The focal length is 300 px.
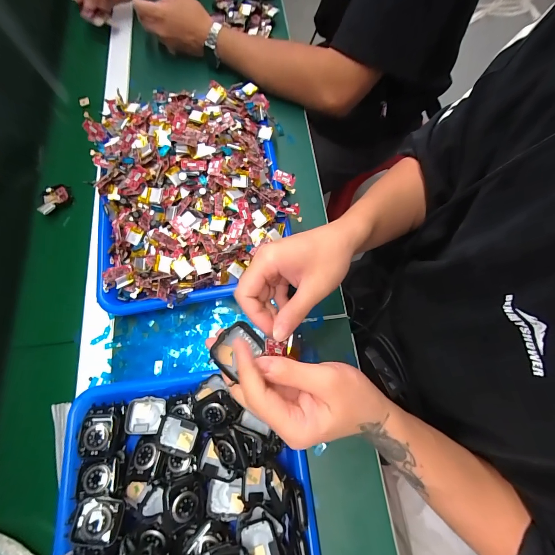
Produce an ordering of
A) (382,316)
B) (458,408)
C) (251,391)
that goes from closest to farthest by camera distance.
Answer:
1. (251,391)
2. (458,408)
3. (382,316)

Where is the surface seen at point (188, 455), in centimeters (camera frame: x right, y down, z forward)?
(-9.3, 18.7, 31.3)

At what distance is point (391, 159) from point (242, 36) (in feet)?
1.53

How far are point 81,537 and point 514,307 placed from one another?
41.8cm

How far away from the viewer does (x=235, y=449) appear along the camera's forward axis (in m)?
0.30

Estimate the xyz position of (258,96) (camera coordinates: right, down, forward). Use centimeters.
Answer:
(-2.9, -27.1, 44.6)

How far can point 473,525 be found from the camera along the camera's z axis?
0.844 ft

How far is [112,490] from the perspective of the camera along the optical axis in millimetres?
297

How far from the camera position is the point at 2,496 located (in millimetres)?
784

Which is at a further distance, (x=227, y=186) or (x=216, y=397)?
(x=227, y=186)

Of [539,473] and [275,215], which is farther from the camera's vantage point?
[275,215]

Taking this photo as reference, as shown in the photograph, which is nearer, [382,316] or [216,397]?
[216,397]

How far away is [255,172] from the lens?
378 mm

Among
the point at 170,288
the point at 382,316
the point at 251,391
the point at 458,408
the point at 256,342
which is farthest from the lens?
the point at 382,316

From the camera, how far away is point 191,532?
29.5 centimetres

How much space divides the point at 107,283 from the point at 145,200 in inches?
4.42

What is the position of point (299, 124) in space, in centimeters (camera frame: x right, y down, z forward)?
(3.6, -24.8, 48.2)

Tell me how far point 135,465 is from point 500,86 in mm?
496

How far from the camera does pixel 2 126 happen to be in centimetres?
104.5

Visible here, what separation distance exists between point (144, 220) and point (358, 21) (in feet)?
1.28

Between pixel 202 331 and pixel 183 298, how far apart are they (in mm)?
53

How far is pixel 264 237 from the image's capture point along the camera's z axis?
1.172ft

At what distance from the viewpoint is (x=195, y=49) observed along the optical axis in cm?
50.8
